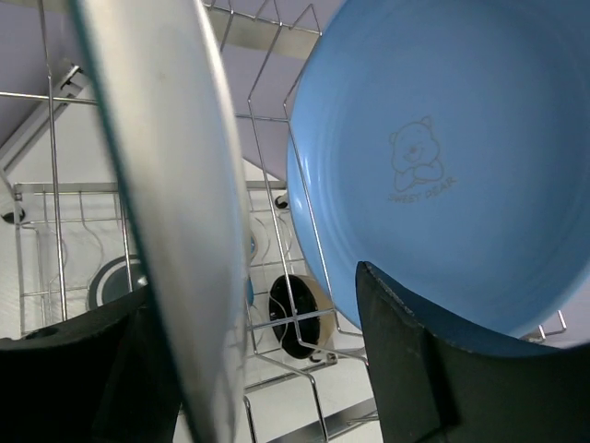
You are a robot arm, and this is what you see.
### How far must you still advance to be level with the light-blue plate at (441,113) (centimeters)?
7.8 centimeters.

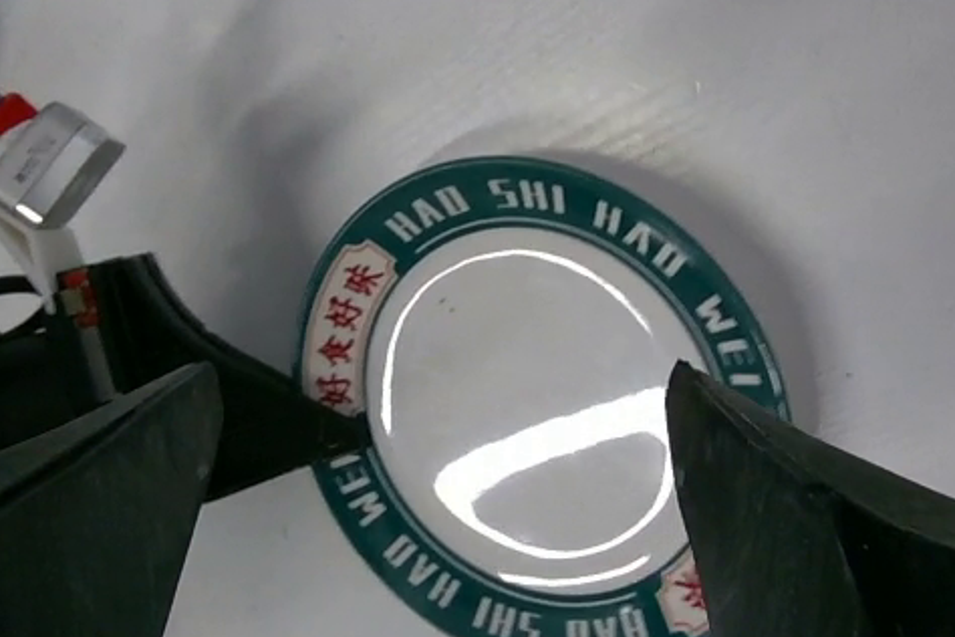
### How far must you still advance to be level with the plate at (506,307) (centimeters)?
11.0 centimeters.

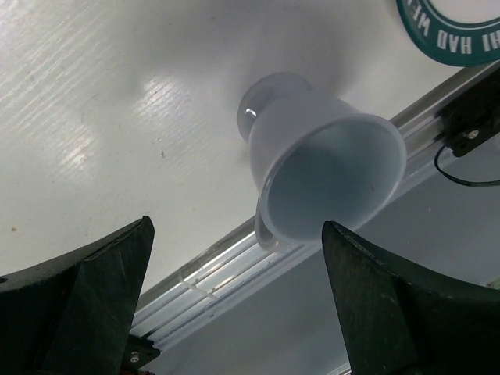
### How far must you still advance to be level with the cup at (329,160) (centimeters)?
6.4 centimeters.

